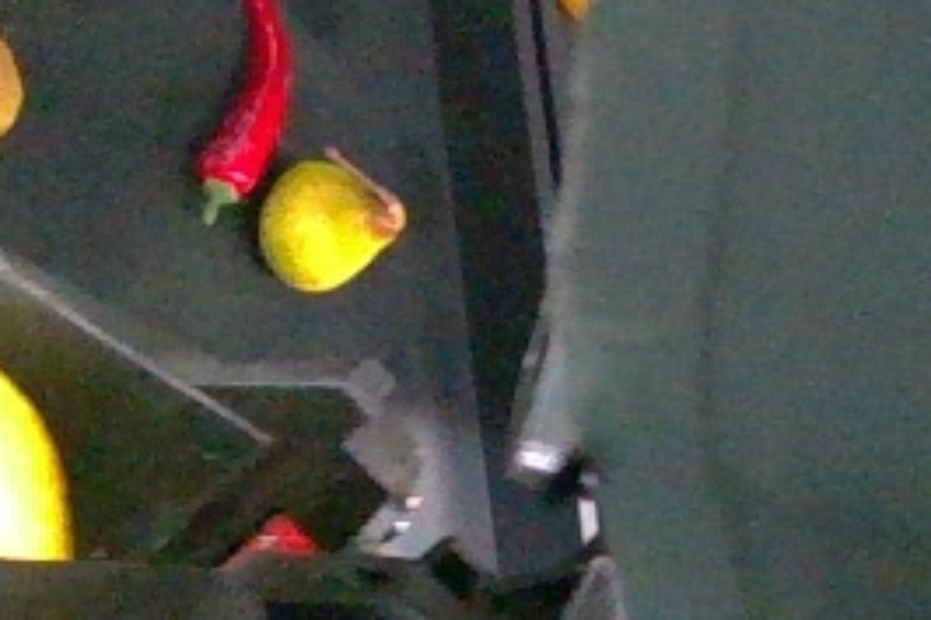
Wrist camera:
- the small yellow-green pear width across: 7.2 centimeters
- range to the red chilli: 74.5 centimeters
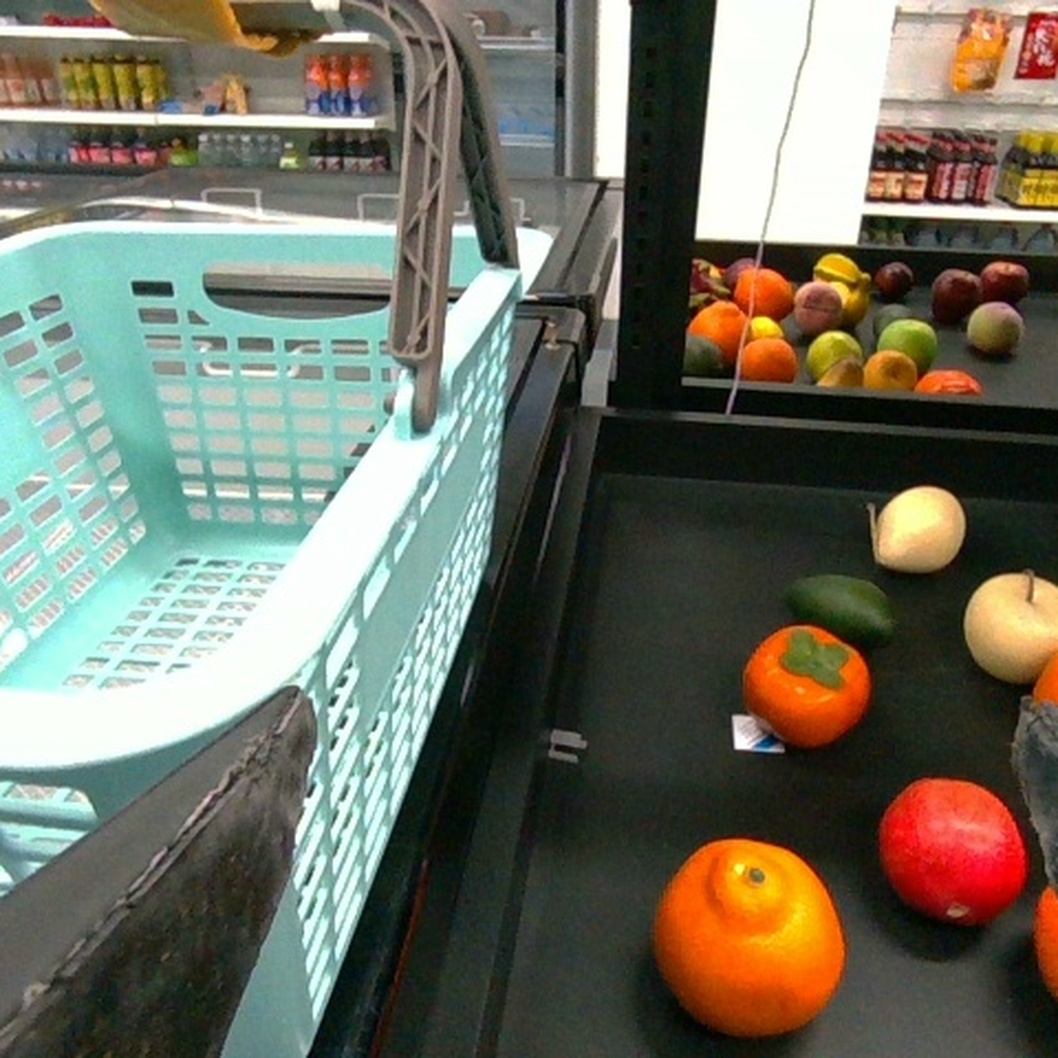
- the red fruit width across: 8.0 centimeters
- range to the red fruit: 48.8 centimeters
